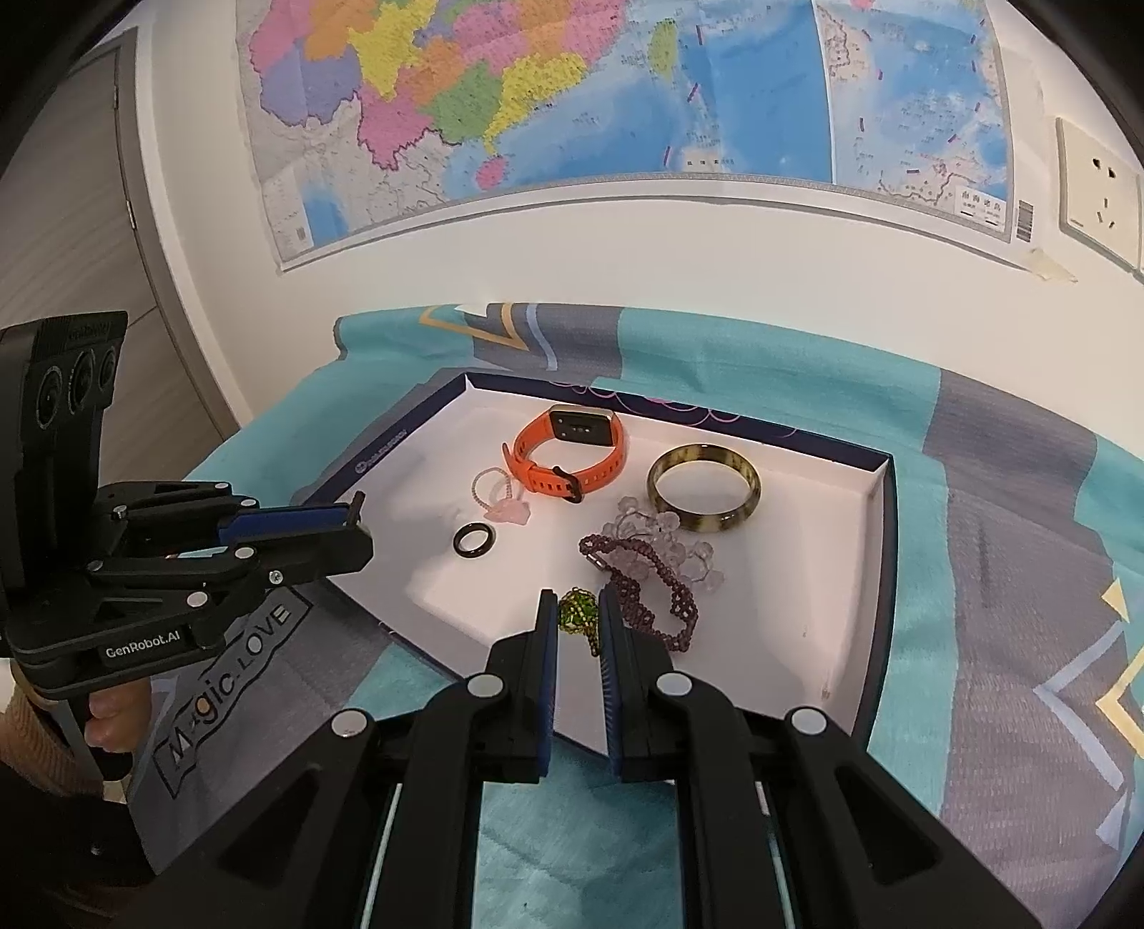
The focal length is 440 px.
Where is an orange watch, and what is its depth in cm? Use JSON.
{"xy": [570, 424], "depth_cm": 27.1}
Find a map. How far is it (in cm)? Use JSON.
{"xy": [415, 140], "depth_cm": 30.8}
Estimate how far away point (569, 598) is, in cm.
13.0
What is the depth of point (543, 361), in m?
0.402
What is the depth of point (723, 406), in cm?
31.1
